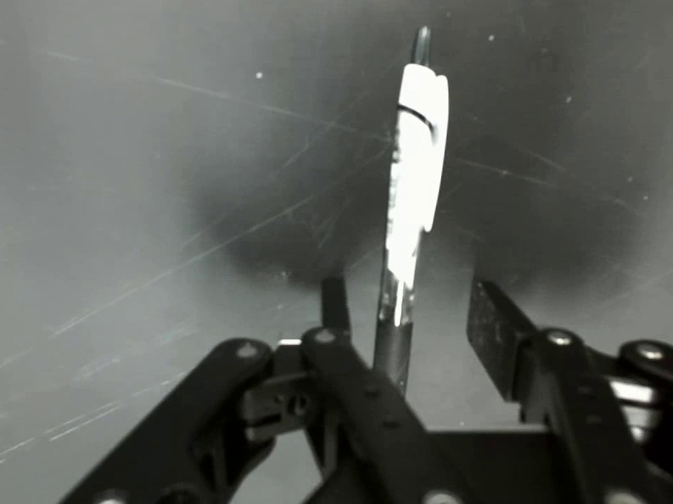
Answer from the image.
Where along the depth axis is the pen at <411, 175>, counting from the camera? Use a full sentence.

From the lens, the pen at <411, 175> is about 5.9 inches away.

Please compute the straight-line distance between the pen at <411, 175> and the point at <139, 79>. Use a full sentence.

The vector from the pen at <411, 175> to the point at <139, 79> has a length of 3.3 inches.

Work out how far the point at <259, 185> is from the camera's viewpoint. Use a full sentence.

The estimated depth of the point at <259, 185> from the camera is 6.1 inches.

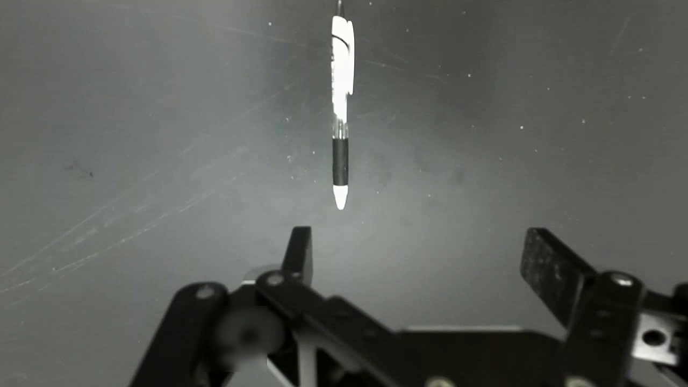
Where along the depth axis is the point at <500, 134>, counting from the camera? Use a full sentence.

From the lens, the point at <500, 134> is about 11.3 inches away.

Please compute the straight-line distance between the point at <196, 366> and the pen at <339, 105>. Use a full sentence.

The vector from the point at <196, 366> to the pen at <339, 105> has a length of 8.4 inches.

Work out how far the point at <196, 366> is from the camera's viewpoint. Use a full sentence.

The estimated depth of the point at <196, 366> from the camera is 3.3 inches.

